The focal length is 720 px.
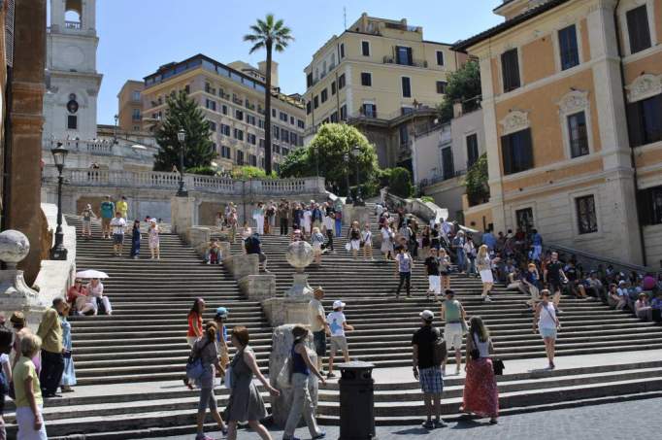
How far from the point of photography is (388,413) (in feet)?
37.8

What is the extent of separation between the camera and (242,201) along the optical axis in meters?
40.0

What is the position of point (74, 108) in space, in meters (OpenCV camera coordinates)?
(-22.61, -9.83, 63.50)

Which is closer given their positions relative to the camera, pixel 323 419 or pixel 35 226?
pixel 323 419

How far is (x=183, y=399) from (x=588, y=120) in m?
22.7

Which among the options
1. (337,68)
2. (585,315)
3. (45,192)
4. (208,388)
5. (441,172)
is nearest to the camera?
(208,388)

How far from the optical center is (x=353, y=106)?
209 ft

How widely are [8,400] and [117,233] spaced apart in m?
12.1

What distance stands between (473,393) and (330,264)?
13.4 metres

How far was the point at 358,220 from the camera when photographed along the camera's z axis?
107 ft

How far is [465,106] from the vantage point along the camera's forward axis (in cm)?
5600

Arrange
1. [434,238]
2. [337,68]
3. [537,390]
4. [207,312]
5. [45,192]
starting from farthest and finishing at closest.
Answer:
[337,68] → [45,192] → [434,238] → [207,312] → [537,390]

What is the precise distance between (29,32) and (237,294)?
340 inches

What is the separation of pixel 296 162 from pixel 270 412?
133 feet

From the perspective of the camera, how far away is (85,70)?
64500 mm

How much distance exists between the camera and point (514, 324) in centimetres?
1941

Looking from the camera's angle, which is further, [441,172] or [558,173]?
[441,172]

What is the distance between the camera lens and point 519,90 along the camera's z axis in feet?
105

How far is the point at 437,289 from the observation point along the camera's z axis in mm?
20844

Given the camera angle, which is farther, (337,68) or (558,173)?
(337,68)

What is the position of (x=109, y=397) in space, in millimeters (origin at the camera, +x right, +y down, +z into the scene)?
(-3601, 2884, 11703)

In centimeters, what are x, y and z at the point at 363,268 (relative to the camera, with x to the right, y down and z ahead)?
(110, 164, 2431)

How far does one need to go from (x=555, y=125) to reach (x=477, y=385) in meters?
21.8
